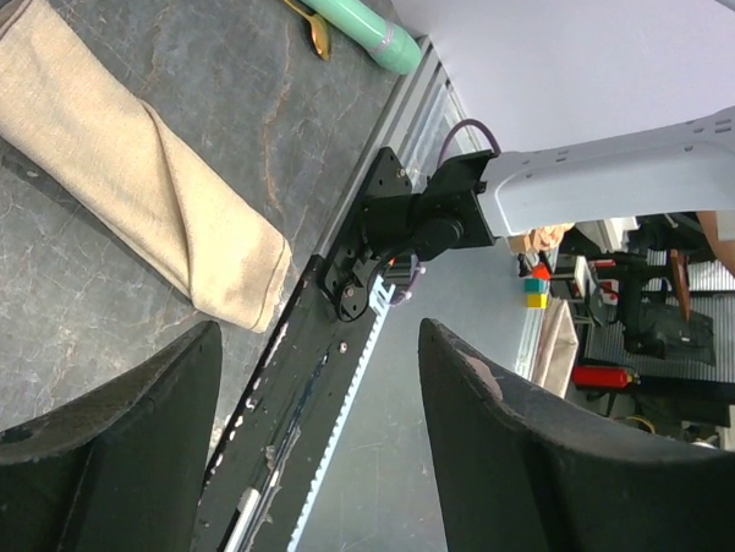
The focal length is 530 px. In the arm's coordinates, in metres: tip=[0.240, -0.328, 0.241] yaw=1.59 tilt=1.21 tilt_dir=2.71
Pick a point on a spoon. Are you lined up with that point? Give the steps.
Spoon: pixel (321, 47)
Spot straight below the gripper: (14, 326)
Error right in the picture ≈ 0.254 m
Error up in the picture ≈ 0.268 m
Picture right, in the arm's axes = (cos(yaw), sin(yaw)) = (cos(1.59), sin(1.59)) = (-0.019, 1.000)
Picture up, in the arm's axes = (-sin(yaw), cos(yaw)) = (-1.000, -0.019)
Move = error right × picture right + error up × picture up = 0.254 × (-0.019, 1.000) + 0.268 × (-1.000, -0.019) = (-0.273, 0.249) m
New position = tip + move = (0.240, -0.328) + (-0.273, 0.249) = (-0.033, -0.079) m
Length of the move = √((-0.273)² + 0.249²) = 0.369 m
Lined up (within 0.02 m)? 0.369 ≥ 0.02, so no
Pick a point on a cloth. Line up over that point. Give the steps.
Cloth: pixel (22, 71)
Spot straight below the gripper: (14, 326)
Error right in the picture ≈ -0.017 m
Error up in the picture ≈ 0.134 m
Picture right, in the arm's axes = (cos(yaw), sin(yaw)) = (cos(1.59), sin(1.59)) = (-0.019, 1.000)
Picture up, in the arm's axes = (-sin(yaw), cos(yaw)) = (-1.000, -0.019)
Move = error right × picture right + error up × picture up = -0.017 × (-0.019, 1.000) + 0.134 × (-1.000, -0.019) = (-0.134, -0.020) m
New position = tip + move = (0.240, -0.328) + (-0.134, -0.020) = (0.106, -0.348) m
Length of the move = √((-0.134)² + (-0.020)²) = 0.135 m
Lined up already (within 0.02 m)? 0.135 ≥ 0.02, so no
